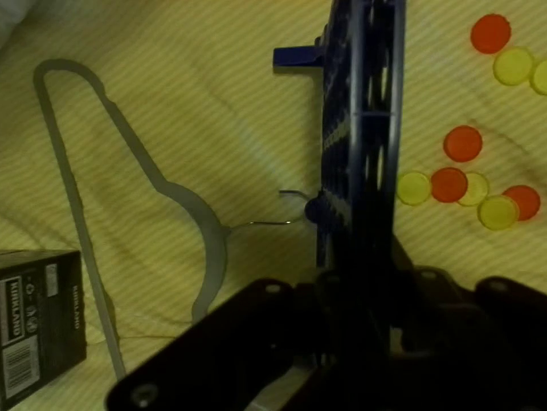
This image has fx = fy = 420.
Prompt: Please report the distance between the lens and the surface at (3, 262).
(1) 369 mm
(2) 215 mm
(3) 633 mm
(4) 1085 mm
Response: 1

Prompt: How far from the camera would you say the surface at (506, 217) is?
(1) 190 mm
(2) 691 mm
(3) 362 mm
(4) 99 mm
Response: 3

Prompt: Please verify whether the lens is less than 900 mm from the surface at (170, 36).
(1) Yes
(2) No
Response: 1

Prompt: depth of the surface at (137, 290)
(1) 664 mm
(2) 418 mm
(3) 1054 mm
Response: 2

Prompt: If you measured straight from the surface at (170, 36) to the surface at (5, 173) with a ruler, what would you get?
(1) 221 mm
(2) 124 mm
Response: 1

